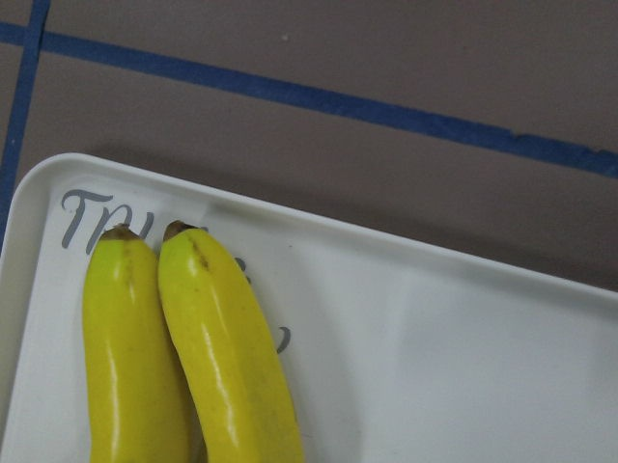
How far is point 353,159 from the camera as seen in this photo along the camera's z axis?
0.201m

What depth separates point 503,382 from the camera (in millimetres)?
193

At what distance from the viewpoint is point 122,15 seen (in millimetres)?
216

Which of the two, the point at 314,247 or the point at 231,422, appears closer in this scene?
the point at 231,422

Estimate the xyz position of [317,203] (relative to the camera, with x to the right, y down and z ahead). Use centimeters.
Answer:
(0.4, -1.4, 20.5)

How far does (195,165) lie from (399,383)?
0.452ft

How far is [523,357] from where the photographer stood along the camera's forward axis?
0.628 feet

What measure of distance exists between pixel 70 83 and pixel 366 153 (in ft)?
0.494

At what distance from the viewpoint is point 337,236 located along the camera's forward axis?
20.0 cm

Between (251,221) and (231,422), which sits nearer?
(231,422)

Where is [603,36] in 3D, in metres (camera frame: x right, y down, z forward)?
(0.120, -0.081, 0.182)

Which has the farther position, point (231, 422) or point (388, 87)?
point (388, 87)

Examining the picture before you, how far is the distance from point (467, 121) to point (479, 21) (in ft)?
0.137

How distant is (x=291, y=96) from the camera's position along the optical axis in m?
0.205

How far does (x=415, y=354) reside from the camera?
0.199 metres

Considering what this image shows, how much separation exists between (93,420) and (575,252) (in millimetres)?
212

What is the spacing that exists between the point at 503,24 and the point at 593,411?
0.549 feet

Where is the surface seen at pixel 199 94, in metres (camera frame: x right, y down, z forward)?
(-0.052, -0.066, 0.212)

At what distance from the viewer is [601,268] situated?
18.7 centimetres

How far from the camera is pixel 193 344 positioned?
175mm

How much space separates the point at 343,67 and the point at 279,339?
0.127 metres
